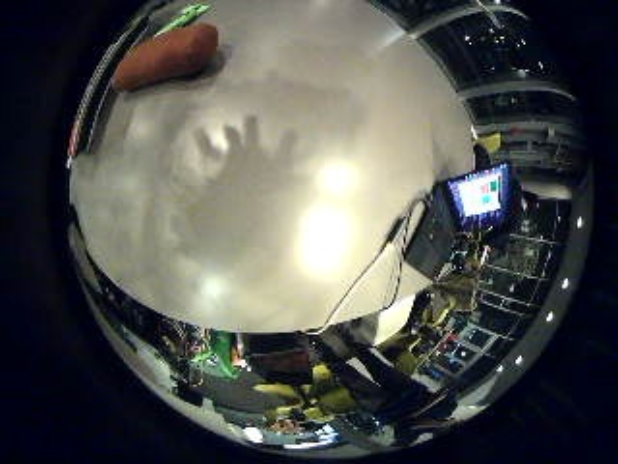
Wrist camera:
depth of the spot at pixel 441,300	1872mm
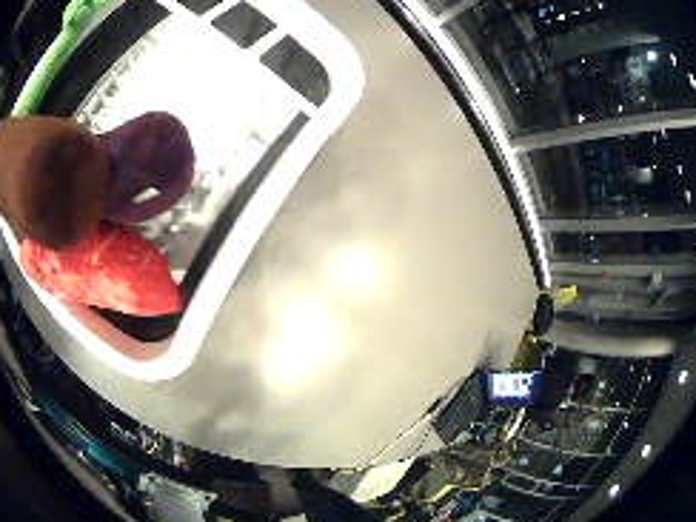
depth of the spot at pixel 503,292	697mm
